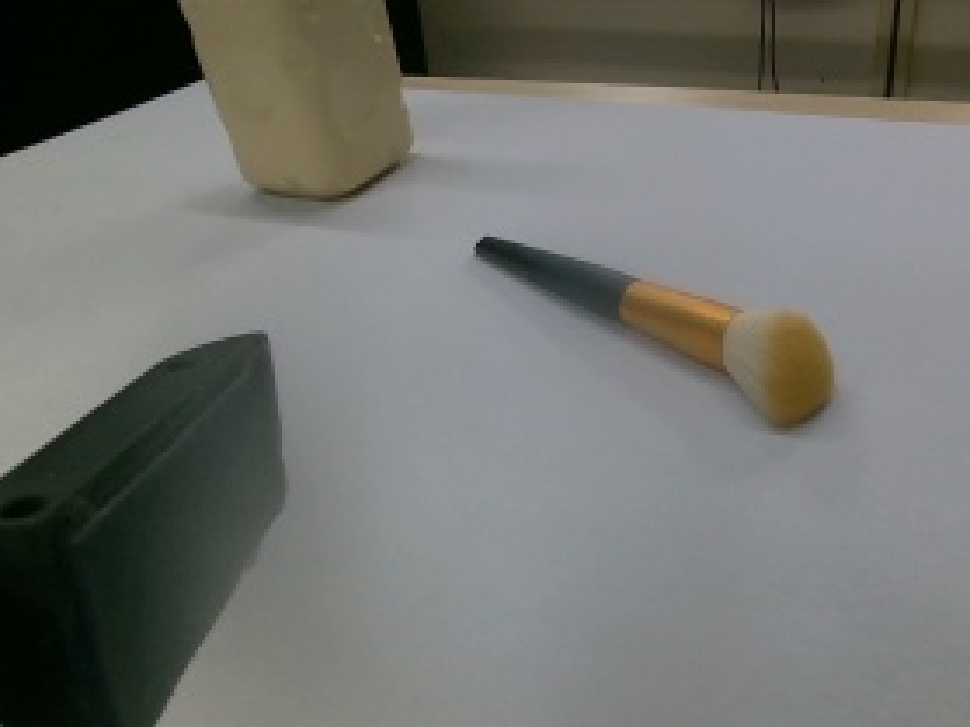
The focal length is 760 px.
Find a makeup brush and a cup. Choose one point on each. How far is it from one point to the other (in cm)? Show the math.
Makeup brush: at (763, 346), depth ≈ 22.3 cm
Cup: at (293, 36), depth ≈ 36.0 cm
Offset in the image plane ≈ 23.7 cm
Depth offset = 36.0 - 22.3 = 13.7 cm
Distance = √(offset in the image plane² + depth offset²) = √(23.7² + 13.7²) = 27.4 cm
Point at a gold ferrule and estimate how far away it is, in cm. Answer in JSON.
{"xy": [686, 318], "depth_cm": 25.1}
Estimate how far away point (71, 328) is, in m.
0.324
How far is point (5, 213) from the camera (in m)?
0.450
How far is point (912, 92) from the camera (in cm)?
142.0
